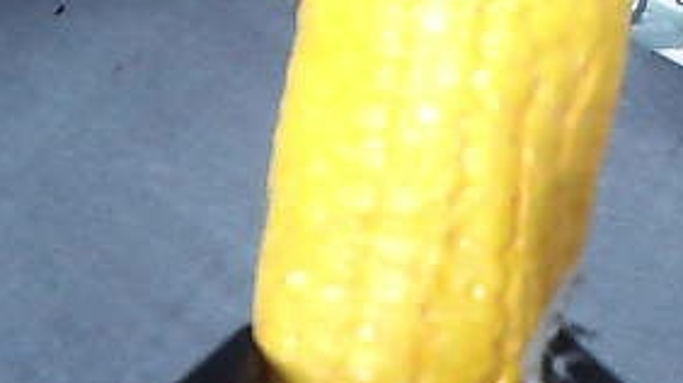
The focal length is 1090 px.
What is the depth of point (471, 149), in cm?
10.8
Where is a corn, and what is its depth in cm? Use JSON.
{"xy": [466, 3], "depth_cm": 10.7}
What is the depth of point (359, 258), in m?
0.110
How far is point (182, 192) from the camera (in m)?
0.449
